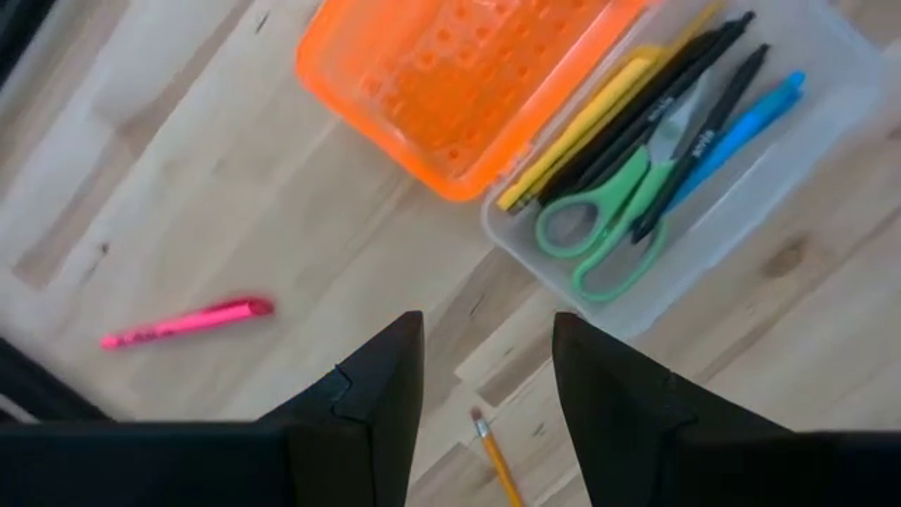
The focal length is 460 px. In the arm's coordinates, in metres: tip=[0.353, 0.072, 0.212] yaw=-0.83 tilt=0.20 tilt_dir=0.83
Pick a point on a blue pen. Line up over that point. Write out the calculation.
Blue pen: pixel (739, 126)
Going straight down, the gripper lands at: (474, 239)
Offset right in the picture: about 0.162 m
Offset up in the picture: about 0.074 m
Picture right, in the arm's axes = (cos(yaw), sin(yaw)) = (cos(-0.83), sin(-0.83)) = (0.675, -0.738)
Picture up, in the arm's axes = (-sin(yaw), cos(yaw)) = (0.738, 0.675)
Move = offset right * picture right + offset up * picture up = 0.162 * (0.675, -0.738) + 0.074 * (0.738, 0.675) = (0.164, -0.070) m
New position = tip + move = (0.353, 0.072) + (0.164, -0.070) = (0.517, 0.002) m
Distance to move = sqrt(0.164^2 + (-0.070)^2) = 0.178 m
Lined up before the move (within 0.02 m)? 0.178 >= 0.02, so no
